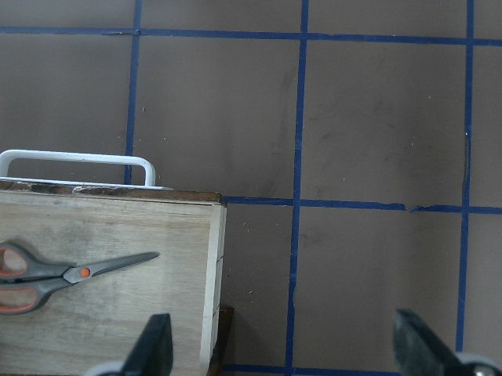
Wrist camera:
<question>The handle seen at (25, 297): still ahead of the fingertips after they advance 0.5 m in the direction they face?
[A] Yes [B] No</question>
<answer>B</answer>
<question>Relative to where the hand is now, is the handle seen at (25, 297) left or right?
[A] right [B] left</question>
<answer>B</answer>
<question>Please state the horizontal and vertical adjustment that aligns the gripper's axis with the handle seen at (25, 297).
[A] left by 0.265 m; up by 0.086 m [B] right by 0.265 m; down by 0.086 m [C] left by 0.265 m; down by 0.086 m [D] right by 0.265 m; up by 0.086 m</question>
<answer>C</answer>
